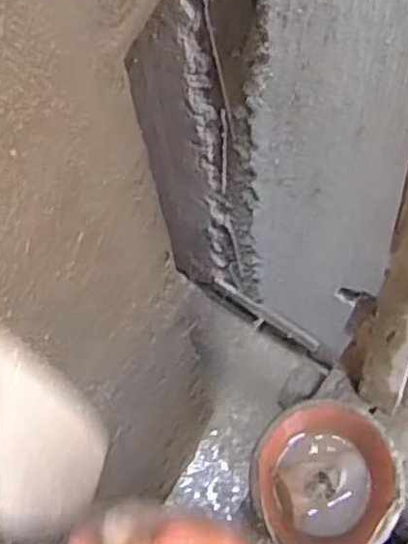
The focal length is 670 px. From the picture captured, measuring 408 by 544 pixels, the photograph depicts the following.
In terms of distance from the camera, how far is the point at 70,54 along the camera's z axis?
82.2 centimetres

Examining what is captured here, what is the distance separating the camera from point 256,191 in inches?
84.38

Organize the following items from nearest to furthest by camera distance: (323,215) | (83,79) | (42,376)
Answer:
1. (42,376)
2. (83,79)
3. (323,215)

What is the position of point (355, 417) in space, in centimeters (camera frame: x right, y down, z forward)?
(25.8, 24.5, 114.4)

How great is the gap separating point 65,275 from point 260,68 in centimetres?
80.8

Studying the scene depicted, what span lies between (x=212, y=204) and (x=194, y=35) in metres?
0.84

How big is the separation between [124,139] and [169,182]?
1.32m

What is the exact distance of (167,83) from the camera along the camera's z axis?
6.300ft

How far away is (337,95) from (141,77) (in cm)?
68.1

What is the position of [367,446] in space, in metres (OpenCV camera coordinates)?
(0.276, 0.291, 1.131)

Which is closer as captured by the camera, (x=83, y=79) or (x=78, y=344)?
(x=83, y=79)

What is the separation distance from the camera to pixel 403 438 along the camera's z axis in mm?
1299

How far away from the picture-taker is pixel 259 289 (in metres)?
2.92

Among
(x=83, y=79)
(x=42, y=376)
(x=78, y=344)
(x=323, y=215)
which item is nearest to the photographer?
(x=42, y=376)

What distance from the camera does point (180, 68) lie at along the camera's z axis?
71.40 inches

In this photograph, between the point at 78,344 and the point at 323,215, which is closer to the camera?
the point at 78,344

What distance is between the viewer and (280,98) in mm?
1632

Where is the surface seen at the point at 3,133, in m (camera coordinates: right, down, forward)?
(-0.233, -0.163, 0.777)

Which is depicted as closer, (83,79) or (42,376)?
(42,376)

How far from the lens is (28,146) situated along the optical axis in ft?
2.74

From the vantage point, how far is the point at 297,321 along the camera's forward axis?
287.2 centimetres

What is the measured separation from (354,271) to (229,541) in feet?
5.75

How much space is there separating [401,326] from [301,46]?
690mm
